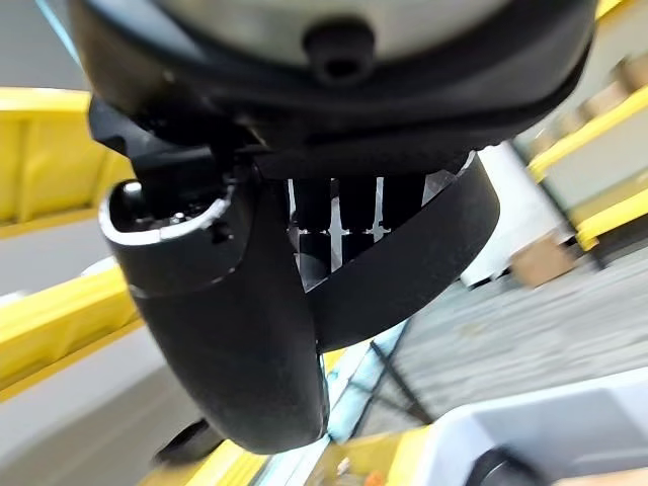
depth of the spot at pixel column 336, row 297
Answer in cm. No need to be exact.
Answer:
9 cm
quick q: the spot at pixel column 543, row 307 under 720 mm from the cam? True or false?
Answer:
false
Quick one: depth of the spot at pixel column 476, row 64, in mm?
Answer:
47 mm
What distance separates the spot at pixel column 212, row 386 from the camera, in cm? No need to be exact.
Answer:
8 cm
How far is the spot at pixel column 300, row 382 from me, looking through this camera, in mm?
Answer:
84 mm
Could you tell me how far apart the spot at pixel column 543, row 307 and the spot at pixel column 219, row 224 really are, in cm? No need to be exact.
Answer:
185 cm
